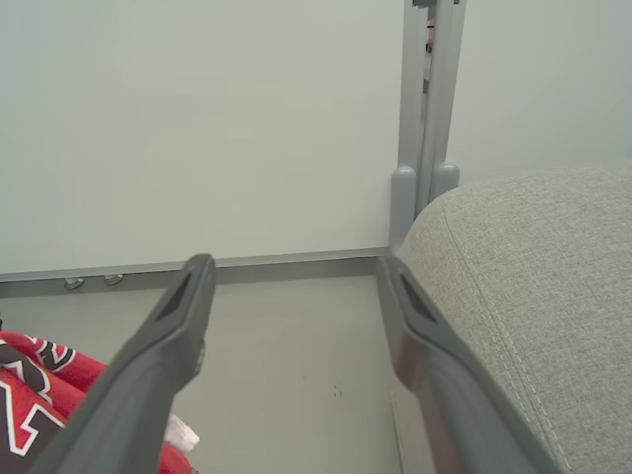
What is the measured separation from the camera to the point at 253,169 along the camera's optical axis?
0.65m

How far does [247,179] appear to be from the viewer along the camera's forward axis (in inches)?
26.15

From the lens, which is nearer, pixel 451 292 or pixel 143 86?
pixel 451 292

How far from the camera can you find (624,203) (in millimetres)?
316

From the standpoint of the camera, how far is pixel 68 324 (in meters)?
0.73

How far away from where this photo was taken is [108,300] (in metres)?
0.79

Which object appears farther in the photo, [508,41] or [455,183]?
[455,183]

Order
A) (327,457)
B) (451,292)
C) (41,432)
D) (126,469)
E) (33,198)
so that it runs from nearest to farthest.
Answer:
(126,469), (41,432), (451,292), (327,457), (33,198)

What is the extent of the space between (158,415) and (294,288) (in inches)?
28.13

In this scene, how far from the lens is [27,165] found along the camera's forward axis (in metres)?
0.63

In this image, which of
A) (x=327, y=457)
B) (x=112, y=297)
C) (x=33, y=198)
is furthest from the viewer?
(x=112, y=297)

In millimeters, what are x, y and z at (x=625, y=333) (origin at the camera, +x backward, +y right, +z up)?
(-225, 165, -52)

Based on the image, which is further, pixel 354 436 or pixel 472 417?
pixel 354 436

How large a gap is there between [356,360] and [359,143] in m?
0.34

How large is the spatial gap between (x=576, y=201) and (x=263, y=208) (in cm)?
47.1

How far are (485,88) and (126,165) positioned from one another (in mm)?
567

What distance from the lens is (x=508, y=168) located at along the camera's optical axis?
674 mm

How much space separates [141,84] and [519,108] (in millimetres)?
560

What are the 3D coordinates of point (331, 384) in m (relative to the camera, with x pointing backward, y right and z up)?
(-0.605, 0.023, -0.219)

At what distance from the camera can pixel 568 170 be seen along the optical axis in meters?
0.38

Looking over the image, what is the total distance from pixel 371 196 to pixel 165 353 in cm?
63.3

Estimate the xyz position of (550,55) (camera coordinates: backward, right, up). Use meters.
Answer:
(-0.579, 0.325, 0.253)

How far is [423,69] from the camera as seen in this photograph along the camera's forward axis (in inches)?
23.08
